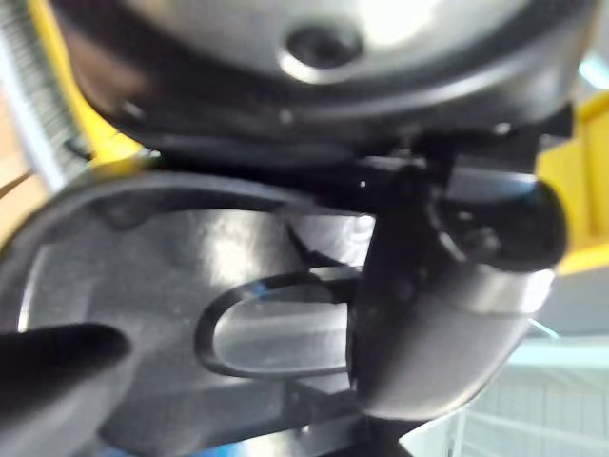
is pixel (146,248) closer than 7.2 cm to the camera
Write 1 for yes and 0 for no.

0

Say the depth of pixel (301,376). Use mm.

around 153 mm

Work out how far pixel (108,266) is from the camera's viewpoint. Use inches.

around 3.7 in

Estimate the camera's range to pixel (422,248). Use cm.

around 5.3 cm

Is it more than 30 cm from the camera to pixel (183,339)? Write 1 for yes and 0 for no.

0

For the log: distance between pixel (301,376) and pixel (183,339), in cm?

around 6.5 cm

